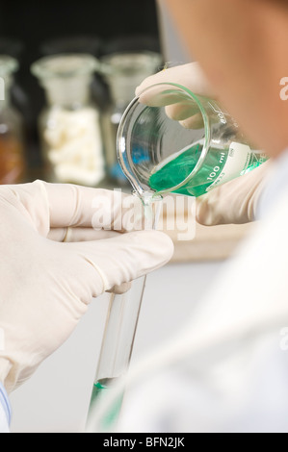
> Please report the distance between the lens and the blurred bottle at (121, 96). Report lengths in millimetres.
968 mm.
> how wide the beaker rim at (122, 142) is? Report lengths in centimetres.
I'd put it at 5.4 cm.
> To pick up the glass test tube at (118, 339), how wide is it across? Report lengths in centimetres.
Just about 1.5 cm.
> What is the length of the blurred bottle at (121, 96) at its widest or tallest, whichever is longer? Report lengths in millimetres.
About 113 mm, I think.
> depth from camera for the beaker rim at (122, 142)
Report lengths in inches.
Close to 21.3 in.
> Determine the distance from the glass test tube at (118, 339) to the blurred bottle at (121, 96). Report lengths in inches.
Estimated: 18.1 in.
